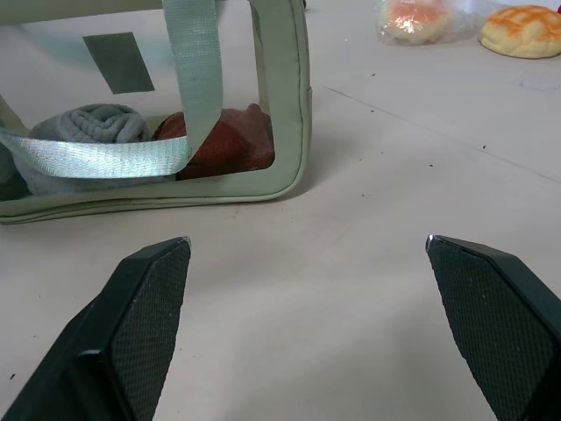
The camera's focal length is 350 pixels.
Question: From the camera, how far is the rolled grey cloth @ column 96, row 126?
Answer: Roughly 23.4 cm.

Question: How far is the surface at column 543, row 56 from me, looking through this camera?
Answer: Depth: 38.7 cm.

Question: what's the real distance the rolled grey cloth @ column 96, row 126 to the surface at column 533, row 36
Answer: Close to 46.0 cm.

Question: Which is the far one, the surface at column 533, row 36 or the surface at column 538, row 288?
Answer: The surface at column 533, row 36 sits farther back.

